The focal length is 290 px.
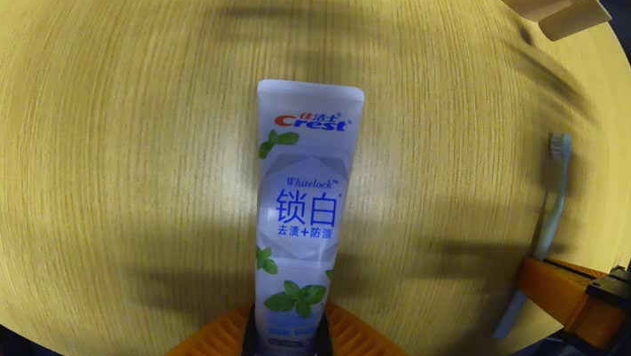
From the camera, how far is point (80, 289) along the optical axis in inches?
6.26

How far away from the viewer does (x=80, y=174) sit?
150 mm

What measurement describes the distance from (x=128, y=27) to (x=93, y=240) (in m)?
0.179

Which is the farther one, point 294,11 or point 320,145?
point 294,11

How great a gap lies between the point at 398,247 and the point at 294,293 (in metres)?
0.101

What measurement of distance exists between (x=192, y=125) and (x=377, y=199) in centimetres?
12.4

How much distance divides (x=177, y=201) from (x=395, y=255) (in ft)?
0.484

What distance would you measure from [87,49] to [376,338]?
275 millimetres

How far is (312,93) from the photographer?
3.72 inches

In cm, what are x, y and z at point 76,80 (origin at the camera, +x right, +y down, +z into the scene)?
(-17.2, -8.7, 14.2)

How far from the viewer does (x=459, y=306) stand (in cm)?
19.3

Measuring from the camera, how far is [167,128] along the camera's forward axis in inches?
6.17

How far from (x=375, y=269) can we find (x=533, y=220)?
0.153m

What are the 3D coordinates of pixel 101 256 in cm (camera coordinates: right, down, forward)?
(-15.7, 6.4, 15.8)

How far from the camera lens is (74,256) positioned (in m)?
0.156

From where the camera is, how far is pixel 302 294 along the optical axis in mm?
101

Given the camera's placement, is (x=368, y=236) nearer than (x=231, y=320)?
No

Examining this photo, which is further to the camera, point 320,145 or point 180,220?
point 180,220

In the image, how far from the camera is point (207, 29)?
0.149 metres

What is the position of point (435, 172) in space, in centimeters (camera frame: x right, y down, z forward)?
(7.9, -0.5, 17.5)

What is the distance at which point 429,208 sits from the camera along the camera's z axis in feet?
0.583
